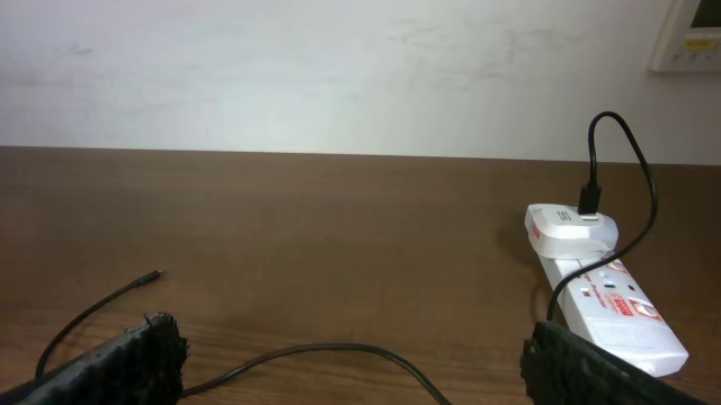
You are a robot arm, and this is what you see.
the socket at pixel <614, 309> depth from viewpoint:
282 mm
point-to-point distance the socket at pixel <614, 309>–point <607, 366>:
270 mm
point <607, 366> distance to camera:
68 mm
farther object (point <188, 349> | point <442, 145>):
Point <442, 145>
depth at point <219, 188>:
541 mm
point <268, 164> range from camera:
610 mm
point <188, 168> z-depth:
610 mm
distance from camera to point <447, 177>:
555 mm
